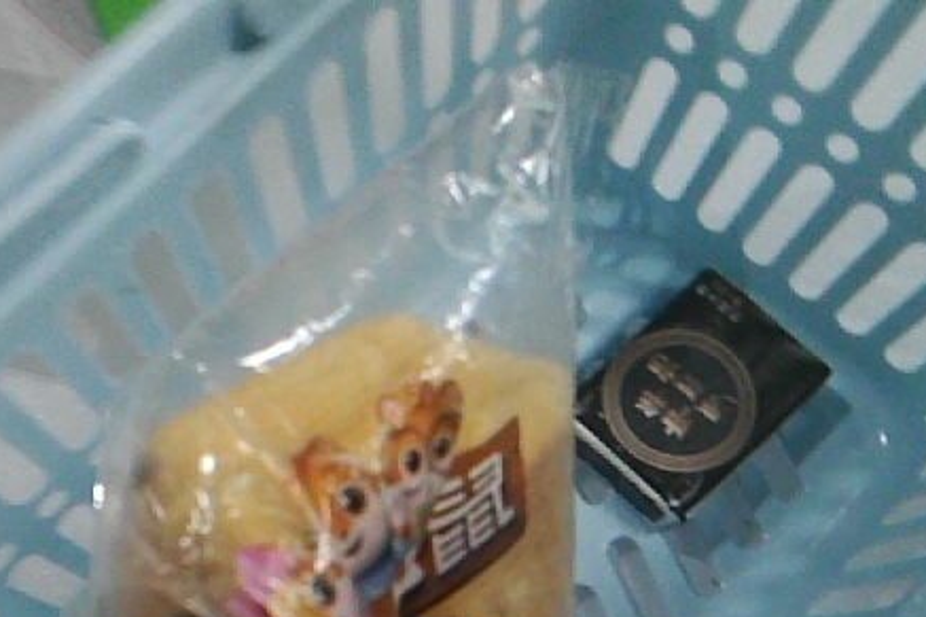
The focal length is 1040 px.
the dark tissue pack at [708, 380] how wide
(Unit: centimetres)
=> ~5.2 centimeters.
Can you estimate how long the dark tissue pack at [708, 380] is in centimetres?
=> ~7.7 centimeters.
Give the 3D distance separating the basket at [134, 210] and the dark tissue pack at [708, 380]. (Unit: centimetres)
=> ~20.0 centimeters.
